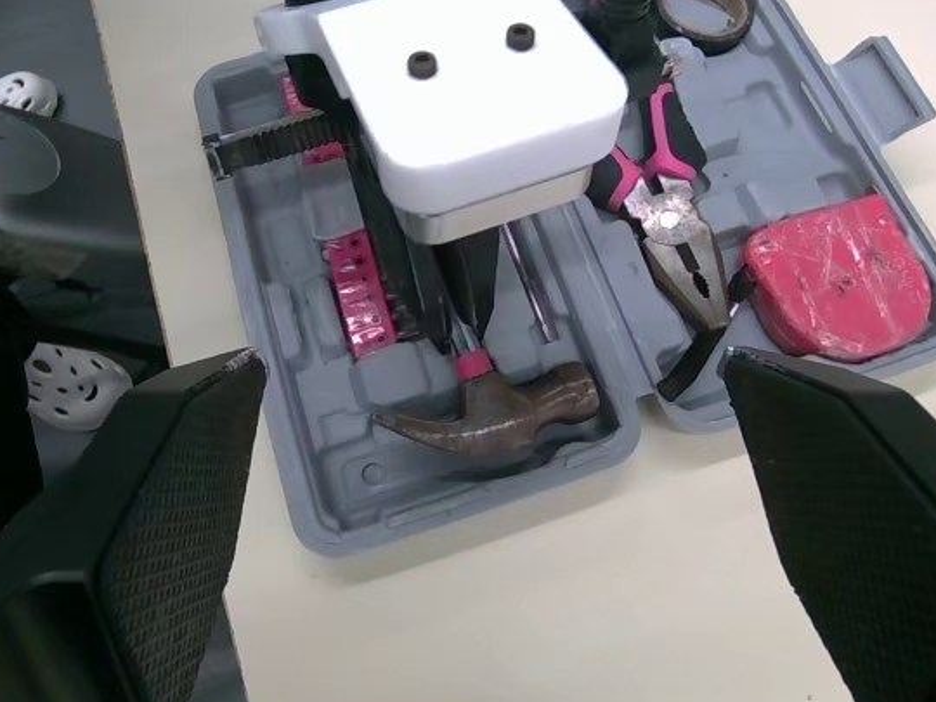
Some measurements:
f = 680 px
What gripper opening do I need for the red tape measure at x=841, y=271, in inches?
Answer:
2.4 inches.
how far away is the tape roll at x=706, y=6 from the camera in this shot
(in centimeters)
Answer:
29.1 centimeters.
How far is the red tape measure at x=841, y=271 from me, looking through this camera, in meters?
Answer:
0.238 meters.
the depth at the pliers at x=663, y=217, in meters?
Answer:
0.252 meters.
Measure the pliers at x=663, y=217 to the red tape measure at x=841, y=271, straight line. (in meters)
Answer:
0.064 meters.
